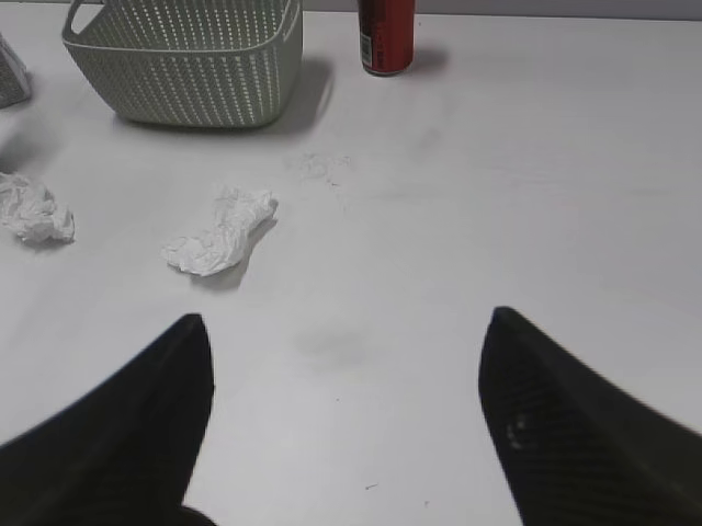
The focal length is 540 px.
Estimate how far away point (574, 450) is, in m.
0.08
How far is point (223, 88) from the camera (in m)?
0.46
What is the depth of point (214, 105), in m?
0.48
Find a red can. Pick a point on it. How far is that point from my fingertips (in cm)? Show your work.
Where the fingertips would meet: at (348, 355), depth: about 12.1 cm
Red can: at (386, 21), depth: about 51.0 cm
Ahead = object depth - fingertip depth = 51.0 - 12.1 = 38.9 cm
Right of the fingertips: about 3.2 cm
Down from the fingertips: about -23.5 cm
Straight-line distance = sqrt(ahead^2 + right^2 + down^2) = sqrt(38.9^2 + 3.2^2 + (-23.5)^2) = 45.6 cm
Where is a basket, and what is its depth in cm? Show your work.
Pixel: (179, 63)
Opposite edges: (77, 63), (298, 63)
Size in pixels = 298 - 77 = 221 px
Actual size: about 19.3 cm
Depth = focal length * actual size / size in pixels = 540 * 19.3 / 221 = 47.2 cm
